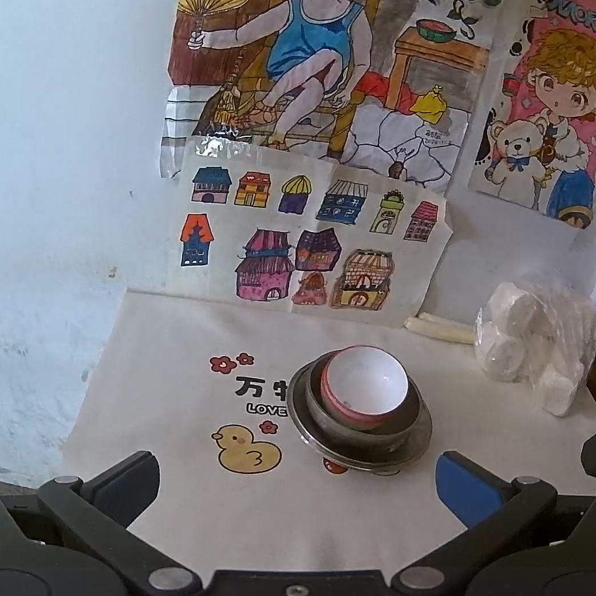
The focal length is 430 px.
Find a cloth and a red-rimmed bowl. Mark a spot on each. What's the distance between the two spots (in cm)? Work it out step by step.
Cloth: at (182, 369), depth ≈ 49.1 cm
Red-rimmed bowl: at (364, 382), depth ≈ 43.4 cm
Offset across the image ≈ 20.3 cm
Depth offset = 49.1 - 43.4 = 5.7 cm
Straight-line distance = √(offset across the image² + depth offset²) = √(20.3² + 5.7²) = 21.1 cm
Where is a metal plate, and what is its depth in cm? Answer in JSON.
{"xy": [414, 447], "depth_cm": 42.8}
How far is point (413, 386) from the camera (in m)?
0.453
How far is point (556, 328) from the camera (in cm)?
52.0
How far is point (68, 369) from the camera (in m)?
0.672
